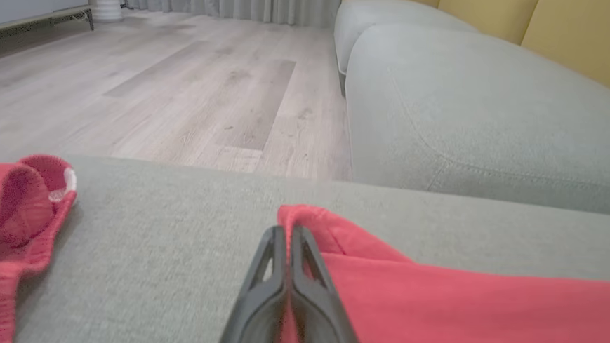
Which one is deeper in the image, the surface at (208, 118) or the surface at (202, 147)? The surface at (208, 118).
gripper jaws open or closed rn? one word Closed
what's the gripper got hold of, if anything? It's pinching the edge of a red cloth.
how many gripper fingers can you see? There are two gripper fingers in view.
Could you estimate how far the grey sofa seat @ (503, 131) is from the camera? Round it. 48 centimeters.
